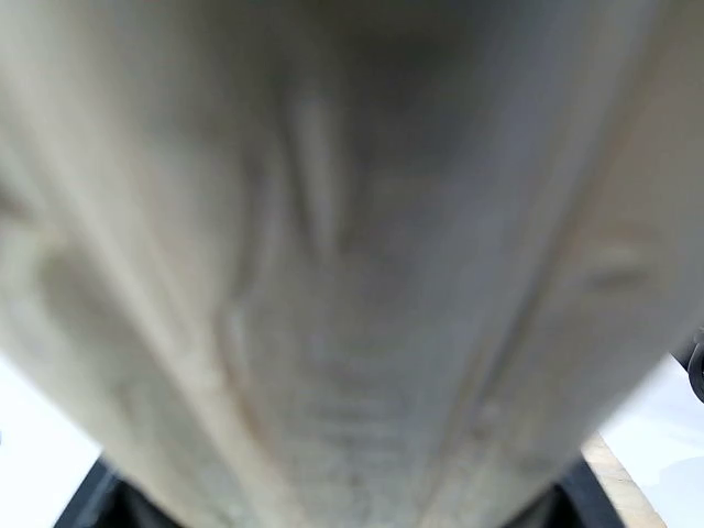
Operator: What's the camera depth reading for the spot at (297, 312)? [mm] Leave out the unit.
Robot: 39
Operator: For this image, determine the depth of the spot at (312, 106). [mm] Leave out the unit.
Robot: 39
Operator: What's the distance to the spot at (424, 410) from the camera position? [mm] Leave out the unit.
Robot: 40
Operator: Distance from the spot at (99, 391) to the spot at (525, 18)? [mm] Leave out the unit.
Robot: 68
Operator: What's the z-distance of the spot at (99, 391) from the camera? [mm] Leave out the unit.
Robot: 45
Operator: Please report the distance between the lens and the spot at (194, 333). [mm] Leave out the unit.
Robot: 42
Operator: Let me know the depth of the spot at (525, 18). [mm] Leave out the unit.
Robot: 36
